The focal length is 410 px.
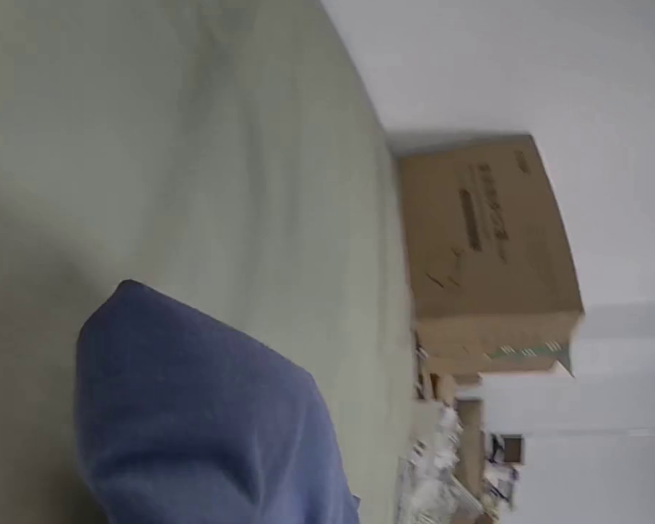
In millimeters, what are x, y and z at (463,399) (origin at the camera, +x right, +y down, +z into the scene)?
(737, 655, 2024)

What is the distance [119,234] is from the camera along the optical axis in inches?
6.87

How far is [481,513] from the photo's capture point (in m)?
1.61

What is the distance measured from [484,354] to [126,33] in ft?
4.39

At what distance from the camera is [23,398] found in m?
0.11

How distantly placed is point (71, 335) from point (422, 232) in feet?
3.92

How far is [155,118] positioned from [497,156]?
4.256 ft

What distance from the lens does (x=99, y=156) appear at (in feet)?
0.56

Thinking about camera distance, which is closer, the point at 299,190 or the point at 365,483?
the point at 299,190

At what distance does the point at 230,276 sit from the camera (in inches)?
10.29

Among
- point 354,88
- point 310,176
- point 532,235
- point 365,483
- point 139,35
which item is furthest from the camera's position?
point 532,235

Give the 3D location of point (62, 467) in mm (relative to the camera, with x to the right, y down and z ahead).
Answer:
(-98, 75, 117)

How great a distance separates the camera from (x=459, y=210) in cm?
125.7

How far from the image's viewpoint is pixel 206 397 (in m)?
0.11

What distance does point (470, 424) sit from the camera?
1967 millimetres

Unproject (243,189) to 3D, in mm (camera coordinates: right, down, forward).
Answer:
(-59, -55, 301)

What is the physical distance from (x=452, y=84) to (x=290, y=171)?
97.1 centimetres

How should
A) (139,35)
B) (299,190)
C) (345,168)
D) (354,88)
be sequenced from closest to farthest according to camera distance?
(139,35)
(299,190)
(345,168)
(354,88)

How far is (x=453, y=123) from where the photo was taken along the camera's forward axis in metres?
1.29

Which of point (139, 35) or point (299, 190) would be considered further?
point (299, 190)

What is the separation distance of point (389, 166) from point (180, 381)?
3.858ft

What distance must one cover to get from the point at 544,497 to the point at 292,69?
3.48m
